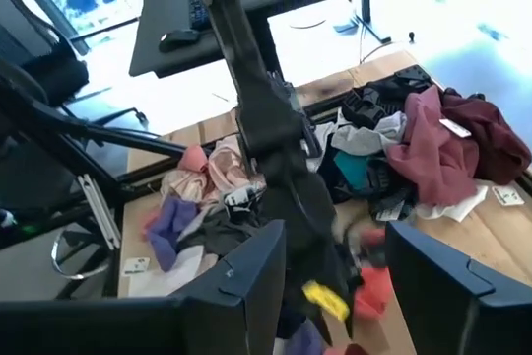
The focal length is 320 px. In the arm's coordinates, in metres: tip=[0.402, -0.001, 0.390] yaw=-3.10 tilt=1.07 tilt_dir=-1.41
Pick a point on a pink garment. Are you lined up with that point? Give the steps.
Pink garment: pixel (436, 162)
Going straight down, the gripper lands: below the picture
Error right in the picture ≈ 0.122 m
Error up in the picture ≈ 0.277 m
Picture right, in the arm's axes = (cos(yaw), sin(yaw)) = (cos(-3.10), sin(-3.10)) = (-0.999, -0.042)
Picture up, in the arm's axes = (-sin(yaw), cos(yaw)) = (0.042, -0.999)
Move = error right * picture right + error up * picture up = 0.122 * (-0.999, -0.042) + 0.277 * (0.042, -0.999) = (-0.110, -0.282) m
Goal = tip + move = (0.402, -0.001) + (-0.110, -0.282) = (0.292, -0.283) m
Length of the move = sqrt((-0.110)^2 + (-0.282)^2) = 0.303 m
Lined up (within 0.02 m)? 0.303 >= 0.02, so no
